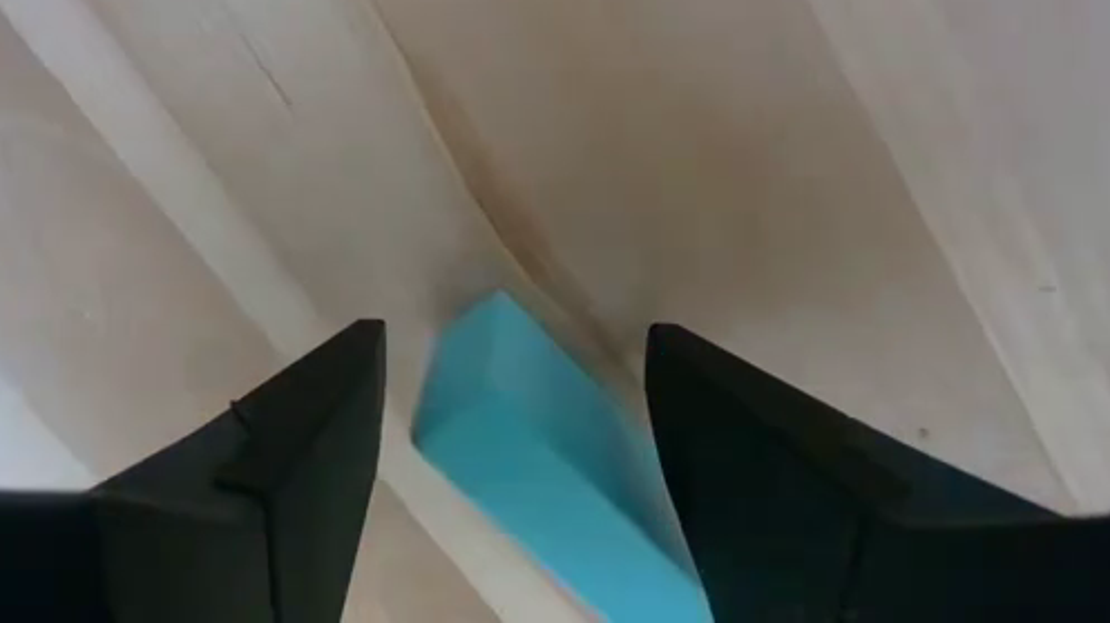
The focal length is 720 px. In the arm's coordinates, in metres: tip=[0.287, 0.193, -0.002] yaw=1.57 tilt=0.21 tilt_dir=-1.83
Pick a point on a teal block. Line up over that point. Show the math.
Teal block: pixel (541, 456)
Spot straight below the gripper: (520, 353)
Error right in the picture ≈ 0.006 m
Error up in the picture ≈ -0.005 m
Picture right, in the arm's axes = (cos(yaw), sin(yaw)) = (cos(1.57), sin(1.57)) = (0.001, 1.000)
Picture up, in the arm's axes = (-sin(yaw), cos(yaw)) = (-1.000, 0.001)
Move = error right × picture right + error up × picture up = 0.006 × (0.001, 1.000) + (-0.005) × (-1.000, 0.001) = (0.005, 0.006) m
Target = tip + move = (0.287, 0.193) + (0.005, 0.006) = (0.292, 0.199) m
Distance to move = √(0.005² + 0.006²) = 0.008 m
Lined up already (within 0.02 m)? 0.008 < 0.02, so yes
